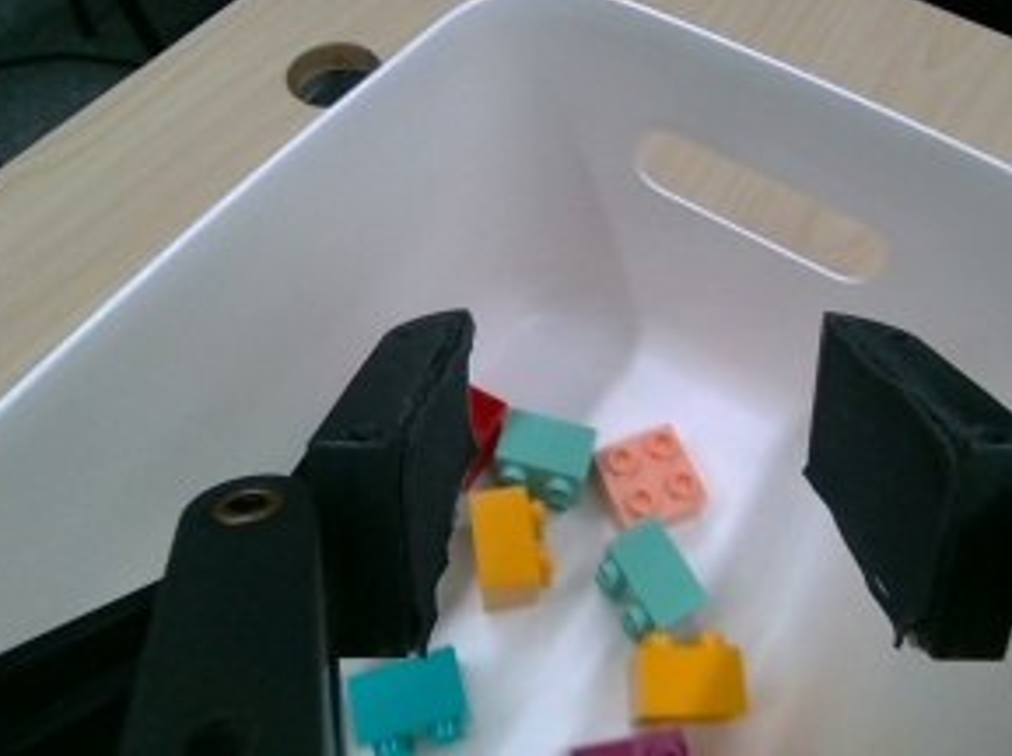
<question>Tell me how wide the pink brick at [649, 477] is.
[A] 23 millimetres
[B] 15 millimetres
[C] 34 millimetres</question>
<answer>[C] 34 millimetres</answer>
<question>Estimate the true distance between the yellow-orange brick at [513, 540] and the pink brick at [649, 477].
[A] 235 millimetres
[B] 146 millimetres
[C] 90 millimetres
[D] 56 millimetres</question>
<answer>[D] 56 millimetres</answer>
